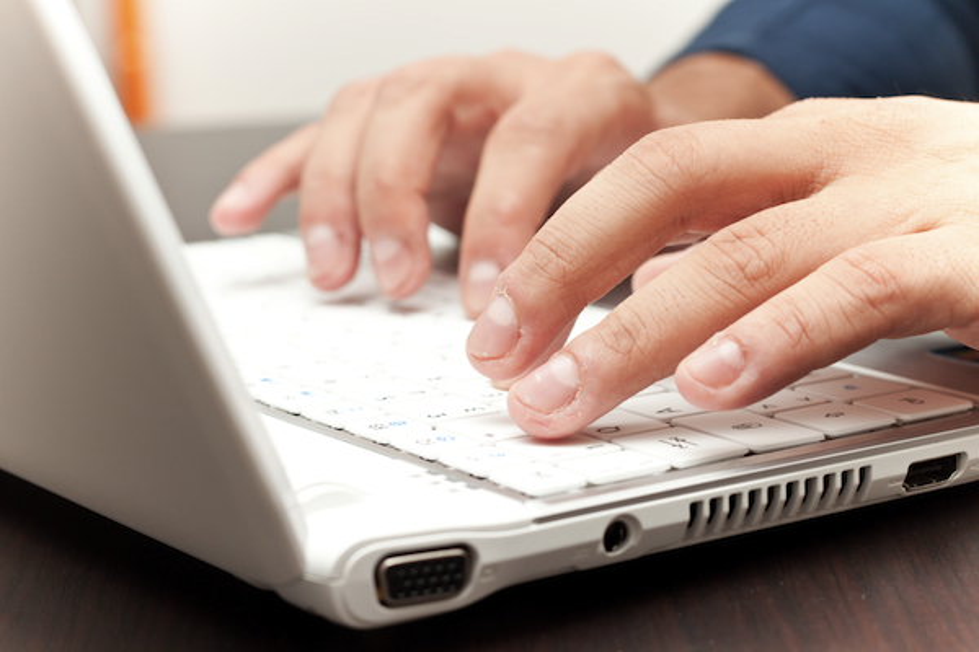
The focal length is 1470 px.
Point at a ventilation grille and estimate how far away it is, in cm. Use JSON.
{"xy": [777, 502], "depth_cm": 27.6}
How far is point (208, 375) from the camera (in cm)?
22.9
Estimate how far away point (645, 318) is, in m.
0.311
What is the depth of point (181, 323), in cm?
22.7
